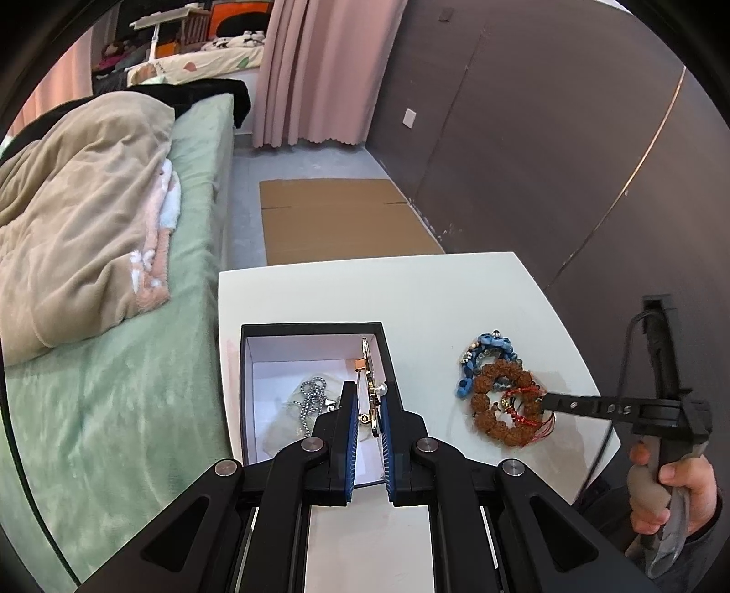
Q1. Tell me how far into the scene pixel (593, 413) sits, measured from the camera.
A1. ~15.7 centimeters

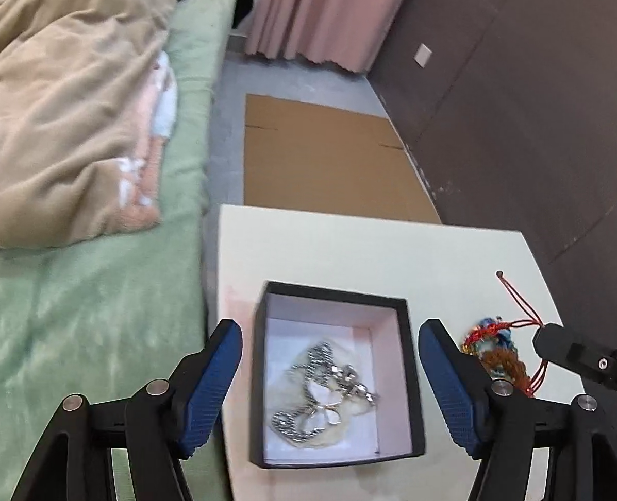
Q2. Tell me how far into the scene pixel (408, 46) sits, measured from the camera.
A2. ~124.3 centimeters

